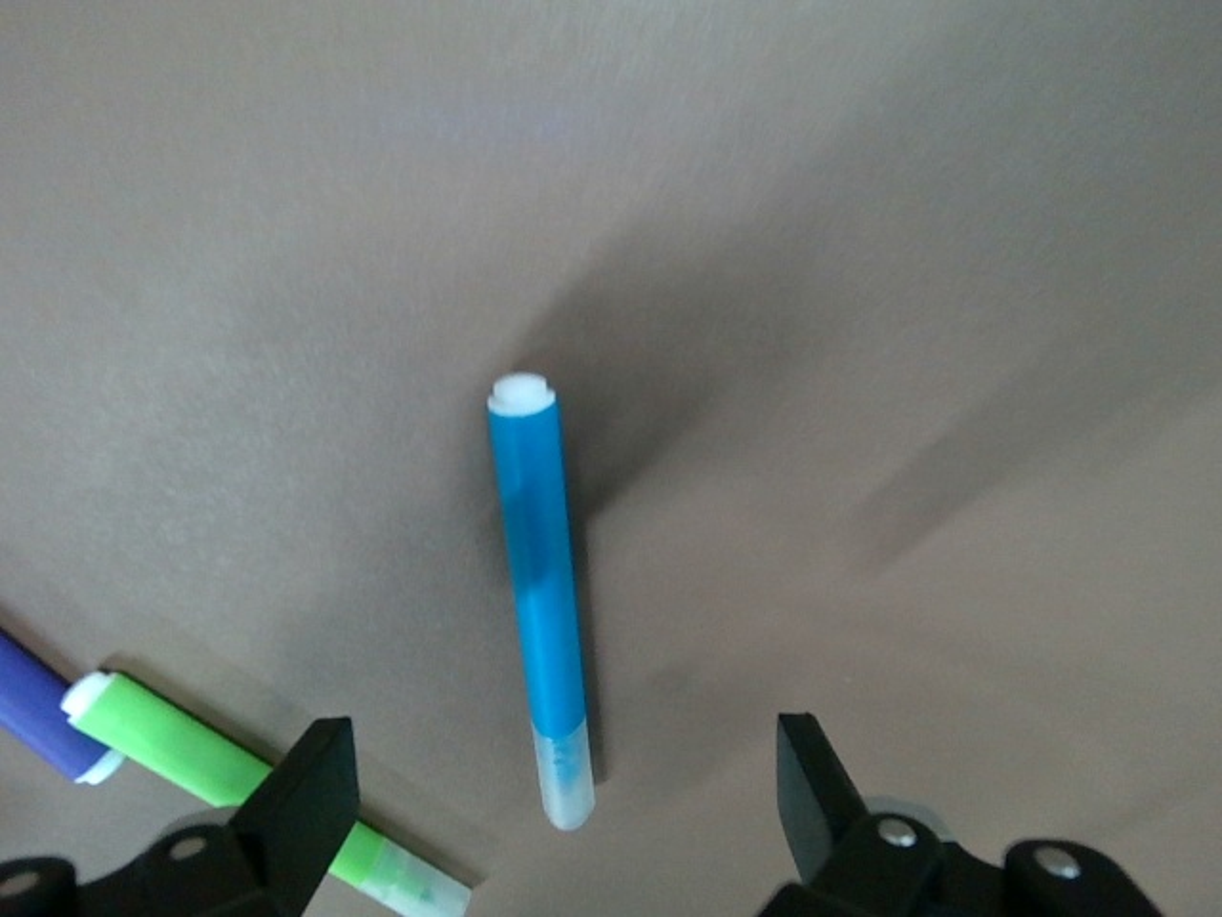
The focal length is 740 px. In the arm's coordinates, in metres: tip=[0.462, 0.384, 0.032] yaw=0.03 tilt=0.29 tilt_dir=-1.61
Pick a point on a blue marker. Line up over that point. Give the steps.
Blue marker: at (524, 411)
Spot straight below the gripper: (574, 644)
Error right in the picture ~ -0.008 m
Error up in the picture ~ 0.066 m
Picture right, in the arm's axes = (cos(yaw), sin(yaw)) = (cos(0.03), sin(0.03)) = (1.000, 0.030)
Picture up, in the arm's axes = (-sin(yaw), cos(yaw)) = (-0.030, 1.000)
Move = error right * picture right + error up * picture up = -0.008 * (1.000, 0.030) + 0.066 * (-0.030, 1.000) = (-0.010, 0.066) m
Target = tip + move = (0.462, 0.384) + (-0.010, 0.066) = (0.452, 0.450) m
Length of the move = sqrt((-0.010)**2 + 0.066**2) = 0.067 m
Lined up to begin with (within 0.02 m)? 0.067 >= 0.02, so no
